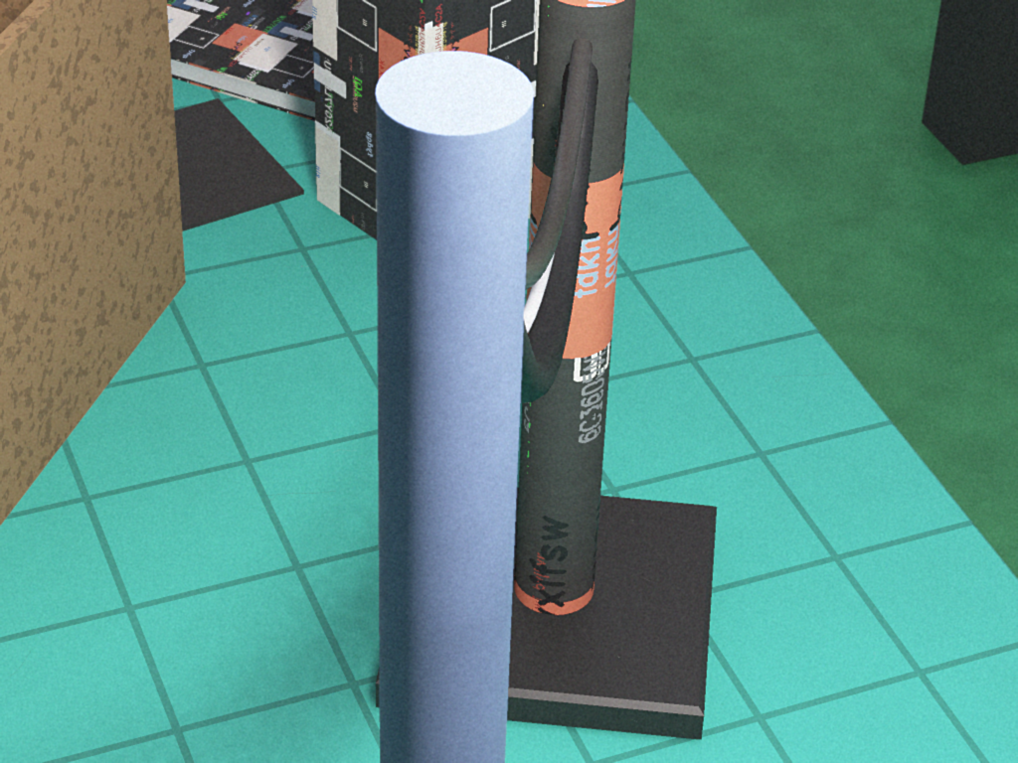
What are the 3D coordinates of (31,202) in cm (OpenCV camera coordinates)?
(-16.0, -6.0, 80.9)

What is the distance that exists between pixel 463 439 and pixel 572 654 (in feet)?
1.460

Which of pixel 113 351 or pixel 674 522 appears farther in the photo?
pixel 113 351

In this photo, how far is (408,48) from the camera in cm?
91.0

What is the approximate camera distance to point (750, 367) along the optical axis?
3.039ft

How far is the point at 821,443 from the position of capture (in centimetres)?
89.2

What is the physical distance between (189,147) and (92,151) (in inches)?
7.22

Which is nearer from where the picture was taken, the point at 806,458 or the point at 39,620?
the point at 39,620

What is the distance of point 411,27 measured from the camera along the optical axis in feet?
2.961

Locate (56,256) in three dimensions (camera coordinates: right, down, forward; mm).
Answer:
(-157, -43, 838)

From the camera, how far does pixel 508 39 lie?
3.060ft

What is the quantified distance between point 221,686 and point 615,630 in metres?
0.130

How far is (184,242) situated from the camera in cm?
97.9

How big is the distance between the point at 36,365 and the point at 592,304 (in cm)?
22.7

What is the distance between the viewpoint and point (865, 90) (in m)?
2.298

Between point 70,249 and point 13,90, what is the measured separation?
8.4cm

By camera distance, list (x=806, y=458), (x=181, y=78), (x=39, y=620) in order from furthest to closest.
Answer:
(x=181, y=78) → (x=806, y=458) → (x=39, y=620)

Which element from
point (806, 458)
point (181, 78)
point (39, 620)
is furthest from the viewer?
point (181, 78)

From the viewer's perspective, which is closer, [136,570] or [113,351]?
[136,570]

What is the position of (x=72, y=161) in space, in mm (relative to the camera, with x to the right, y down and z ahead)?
(-151, -76, 832)

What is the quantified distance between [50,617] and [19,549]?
0.119 ft

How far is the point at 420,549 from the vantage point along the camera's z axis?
1.178 feet

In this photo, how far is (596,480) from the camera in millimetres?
767
